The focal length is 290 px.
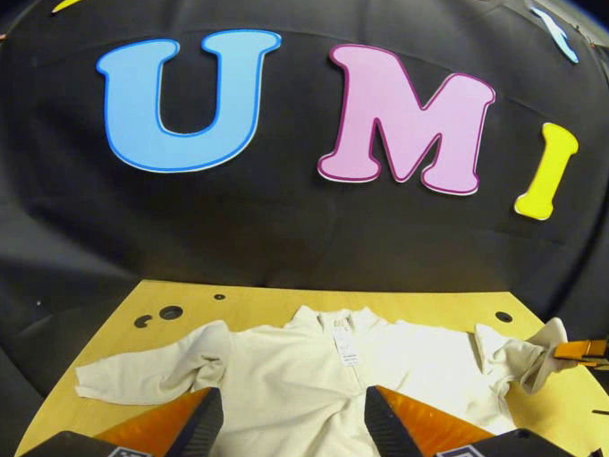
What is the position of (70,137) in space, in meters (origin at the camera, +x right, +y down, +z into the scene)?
(-0.462, -0.234, 0.407)

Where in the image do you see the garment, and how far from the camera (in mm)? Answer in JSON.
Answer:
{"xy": [304, 404], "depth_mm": 349}

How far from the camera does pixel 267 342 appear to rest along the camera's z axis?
49.3cm

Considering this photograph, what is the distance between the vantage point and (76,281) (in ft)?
1.886

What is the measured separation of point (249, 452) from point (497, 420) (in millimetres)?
381

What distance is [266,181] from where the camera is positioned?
51.8 cm

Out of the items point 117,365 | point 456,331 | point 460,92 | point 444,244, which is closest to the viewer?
point 117,365

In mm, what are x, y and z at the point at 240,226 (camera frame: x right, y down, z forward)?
(-132, -6, 580)

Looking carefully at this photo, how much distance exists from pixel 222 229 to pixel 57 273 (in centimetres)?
48.4

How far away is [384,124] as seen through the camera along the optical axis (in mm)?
466

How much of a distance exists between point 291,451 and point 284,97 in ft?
1.955

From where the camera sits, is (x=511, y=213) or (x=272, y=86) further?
(x=511, y=213)

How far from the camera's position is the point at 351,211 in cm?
56.3

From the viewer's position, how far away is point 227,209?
55.3 cm

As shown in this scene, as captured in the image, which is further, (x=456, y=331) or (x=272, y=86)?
(x=456, y=331)

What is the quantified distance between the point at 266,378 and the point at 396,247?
0.413 metres

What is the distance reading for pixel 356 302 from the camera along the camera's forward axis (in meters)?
0.664

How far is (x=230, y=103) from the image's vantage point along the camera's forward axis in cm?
43.0
